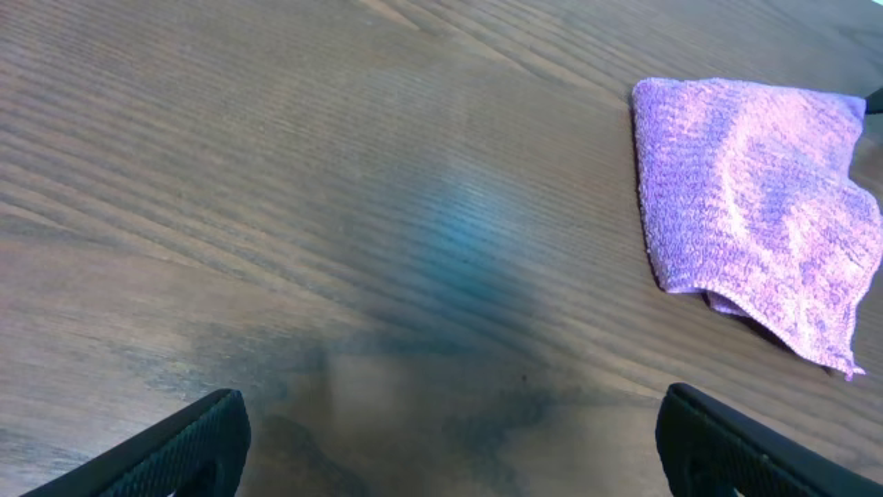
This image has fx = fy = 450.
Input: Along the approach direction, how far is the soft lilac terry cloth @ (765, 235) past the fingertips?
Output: 15.1 cm.
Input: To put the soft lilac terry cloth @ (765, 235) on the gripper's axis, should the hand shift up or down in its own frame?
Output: Down.
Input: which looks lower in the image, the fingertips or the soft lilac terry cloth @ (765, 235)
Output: The fingertips.
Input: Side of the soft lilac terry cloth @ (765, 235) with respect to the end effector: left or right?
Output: Right.
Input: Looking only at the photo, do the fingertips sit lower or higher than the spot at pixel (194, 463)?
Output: Higher.
